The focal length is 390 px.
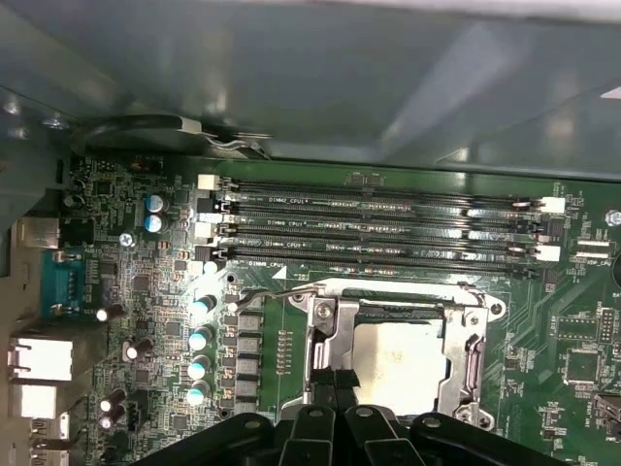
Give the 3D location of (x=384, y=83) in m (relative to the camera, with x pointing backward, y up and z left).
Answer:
(-0.087, 0.035, -0.017)

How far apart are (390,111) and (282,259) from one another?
0.096 m

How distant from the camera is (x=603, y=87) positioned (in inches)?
2.92

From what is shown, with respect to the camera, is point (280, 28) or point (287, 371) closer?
point (280, 28)

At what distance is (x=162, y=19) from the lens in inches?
2.68

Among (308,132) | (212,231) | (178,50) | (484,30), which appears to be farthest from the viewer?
(212,231)

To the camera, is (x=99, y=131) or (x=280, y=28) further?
(x=99, y=131)

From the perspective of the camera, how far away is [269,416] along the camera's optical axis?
0.624 ft

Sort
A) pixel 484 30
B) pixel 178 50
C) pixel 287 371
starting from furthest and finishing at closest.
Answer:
1. pixel 287 371
2. pixel 178 50
3. pixel 484 30

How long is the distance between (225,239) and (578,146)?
140mm

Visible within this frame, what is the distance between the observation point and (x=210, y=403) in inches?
7.39

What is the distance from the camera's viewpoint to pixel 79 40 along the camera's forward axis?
77mm

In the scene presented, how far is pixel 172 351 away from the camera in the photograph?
18.6 cm

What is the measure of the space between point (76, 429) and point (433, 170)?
0.207 meters

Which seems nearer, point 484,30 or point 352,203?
point 484,30

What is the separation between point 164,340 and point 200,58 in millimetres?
143

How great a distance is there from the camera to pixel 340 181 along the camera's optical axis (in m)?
0.180

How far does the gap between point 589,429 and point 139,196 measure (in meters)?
0.248

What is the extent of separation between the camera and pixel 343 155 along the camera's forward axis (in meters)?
0.176

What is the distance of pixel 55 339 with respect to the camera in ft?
0.514

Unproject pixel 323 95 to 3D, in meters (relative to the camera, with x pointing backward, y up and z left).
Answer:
(-0.101, 0.037, -0.003)

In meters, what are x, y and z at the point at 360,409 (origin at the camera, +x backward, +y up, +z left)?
(-0.118, -0.053, -0.016)

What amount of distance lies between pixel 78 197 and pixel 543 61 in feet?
0.624
